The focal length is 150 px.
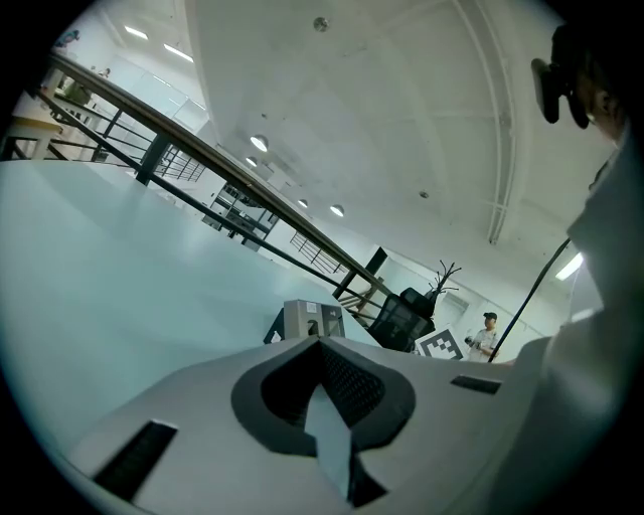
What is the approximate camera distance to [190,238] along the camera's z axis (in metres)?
0.341

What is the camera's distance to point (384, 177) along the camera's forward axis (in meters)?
2.659

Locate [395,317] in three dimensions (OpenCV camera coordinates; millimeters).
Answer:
(706, 582, 1305)

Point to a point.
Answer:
(319, 345)

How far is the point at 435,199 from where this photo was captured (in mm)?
2330

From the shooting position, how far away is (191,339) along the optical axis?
0.136m

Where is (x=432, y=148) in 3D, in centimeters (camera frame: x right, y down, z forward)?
(160.9, -157.7, 164.5)

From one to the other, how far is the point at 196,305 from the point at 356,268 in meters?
1.085

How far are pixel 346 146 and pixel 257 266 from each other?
3006 millimetres

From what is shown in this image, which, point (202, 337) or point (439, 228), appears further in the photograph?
point (439, 228)

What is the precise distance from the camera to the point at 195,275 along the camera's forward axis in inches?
9.63

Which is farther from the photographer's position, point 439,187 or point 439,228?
point 439,228

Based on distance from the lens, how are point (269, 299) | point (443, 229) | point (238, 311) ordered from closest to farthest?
point (238, 311)
point (269, 299)
point (443, 229)

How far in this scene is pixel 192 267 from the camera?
0.843 feet

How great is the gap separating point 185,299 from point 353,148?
321.3 centimetres

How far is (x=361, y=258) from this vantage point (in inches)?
184.25

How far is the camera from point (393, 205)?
312.0 cm

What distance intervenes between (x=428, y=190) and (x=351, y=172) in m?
1.605
